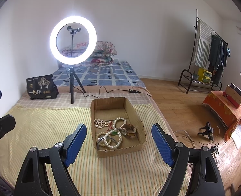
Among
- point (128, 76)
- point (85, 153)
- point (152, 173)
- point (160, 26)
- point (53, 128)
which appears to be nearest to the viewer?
point (152, 173)

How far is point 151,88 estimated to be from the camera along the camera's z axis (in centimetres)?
153.9

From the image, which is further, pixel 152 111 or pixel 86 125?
pixel 152 111

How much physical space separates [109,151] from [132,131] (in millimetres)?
153

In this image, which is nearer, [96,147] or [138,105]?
[96,147]

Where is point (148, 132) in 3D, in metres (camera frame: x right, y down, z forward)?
(0.118, 0.142, 0.384)

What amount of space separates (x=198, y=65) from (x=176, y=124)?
134.3 cm

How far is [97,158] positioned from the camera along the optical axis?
27.5 cm

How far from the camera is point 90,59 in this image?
1149 mm

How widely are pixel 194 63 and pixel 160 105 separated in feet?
3.783

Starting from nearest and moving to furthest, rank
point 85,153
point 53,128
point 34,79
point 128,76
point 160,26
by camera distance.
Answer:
1. point 85,153
2. point 53,128
3. point 34,79
4. point 128,76
5. point 160,26

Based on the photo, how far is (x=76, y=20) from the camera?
315 mm

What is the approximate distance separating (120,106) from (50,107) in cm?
37.8

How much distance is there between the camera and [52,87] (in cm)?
50.0

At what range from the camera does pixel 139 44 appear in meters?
1.532

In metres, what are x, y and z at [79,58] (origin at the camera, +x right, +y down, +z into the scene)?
(-0.206, -0.199, 0.443)

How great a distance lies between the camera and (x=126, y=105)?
1.573 ft

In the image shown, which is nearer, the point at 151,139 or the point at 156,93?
the point at 151,139

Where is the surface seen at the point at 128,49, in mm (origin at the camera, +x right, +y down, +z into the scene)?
(150, -841, 1575)

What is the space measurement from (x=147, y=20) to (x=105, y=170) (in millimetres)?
1936

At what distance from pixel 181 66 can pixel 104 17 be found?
1808 mm

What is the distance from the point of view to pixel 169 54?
5.412 feet

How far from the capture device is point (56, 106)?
0.469 meters
